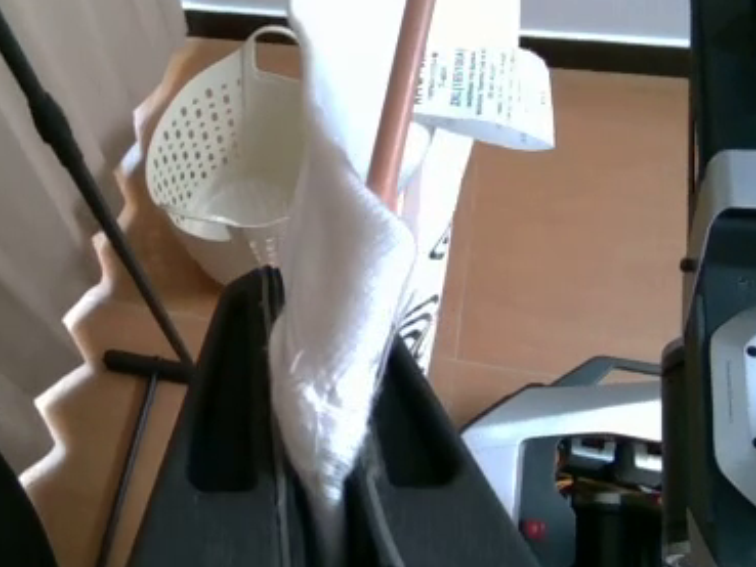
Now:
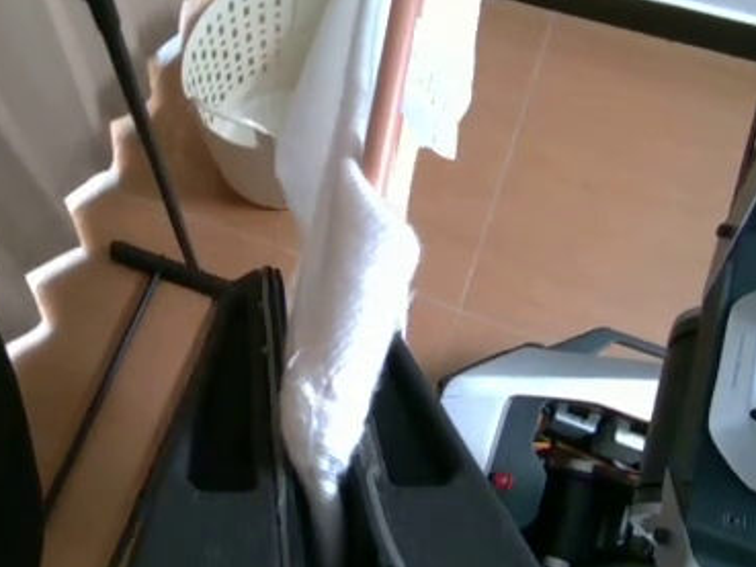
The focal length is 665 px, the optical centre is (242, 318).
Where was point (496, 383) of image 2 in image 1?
[508, 429]
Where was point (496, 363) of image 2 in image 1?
[504, 408]
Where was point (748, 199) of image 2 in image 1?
[702, 233]
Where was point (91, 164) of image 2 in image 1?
[81, 279]
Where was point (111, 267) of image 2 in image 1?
[110, 376]
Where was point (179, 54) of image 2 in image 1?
[141, 162]
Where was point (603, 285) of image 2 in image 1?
[590, 312]
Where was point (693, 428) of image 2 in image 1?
[702, 466]
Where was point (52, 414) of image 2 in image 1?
[71, 534]
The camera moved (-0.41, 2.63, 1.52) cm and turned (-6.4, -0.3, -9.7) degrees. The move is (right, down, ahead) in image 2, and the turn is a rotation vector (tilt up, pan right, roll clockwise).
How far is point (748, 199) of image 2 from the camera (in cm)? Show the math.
In image 1: (702, 233)
Lens distortion: too large to triangulate
Depth by eye: about 45.2 cm
